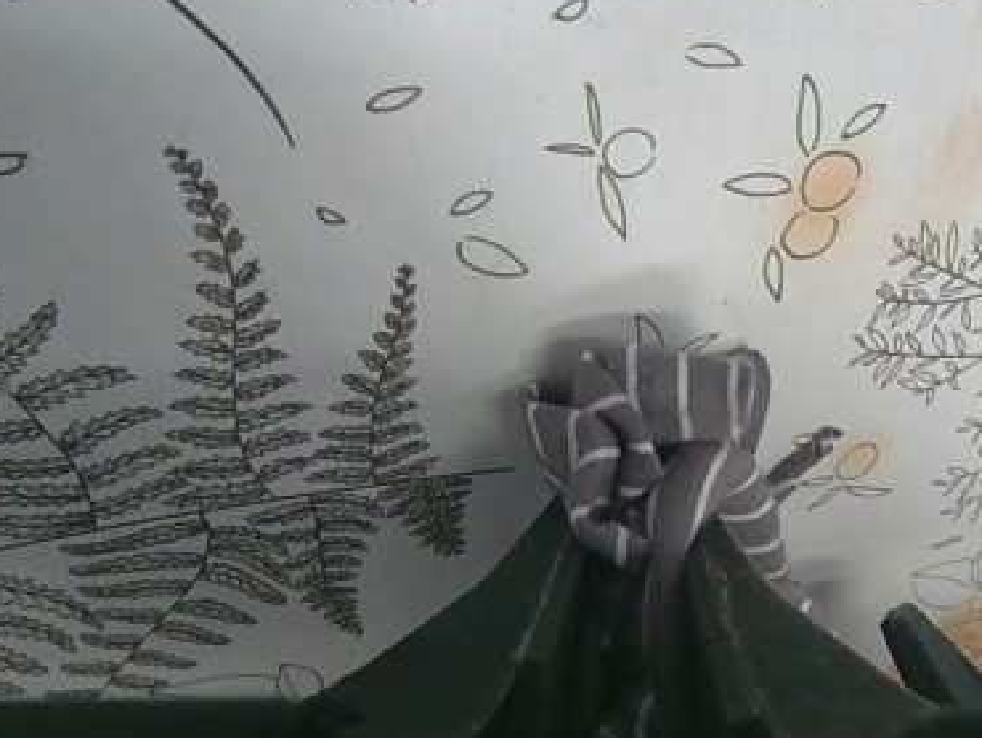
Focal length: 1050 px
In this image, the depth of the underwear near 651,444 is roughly 14.0 cm.
